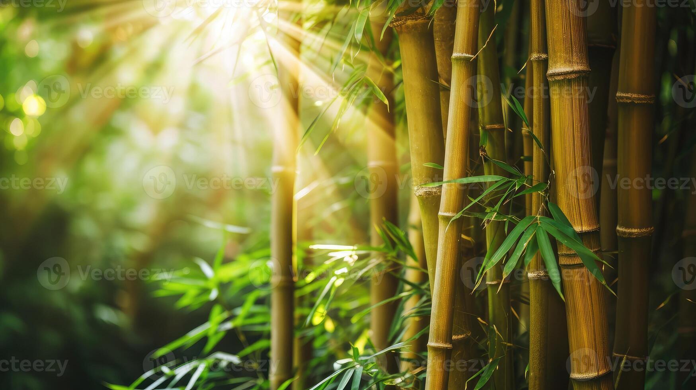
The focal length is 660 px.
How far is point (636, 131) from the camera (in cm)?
131.5
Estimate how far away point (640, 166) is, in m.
1.316
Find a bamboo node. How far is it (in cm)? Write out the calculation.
Pixel: (567, 73)
Edges: (546, 75), (589, 70)
Apparent size = sqrt((589 - 546)^2 + (75 - 70)^2) = 43 px
Actual size: about 7.5 cm
Distance = focal length * actual size / apparent size = 660 * 7.5 / 43 = 115.1 cm
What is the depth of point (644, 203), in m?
1.324
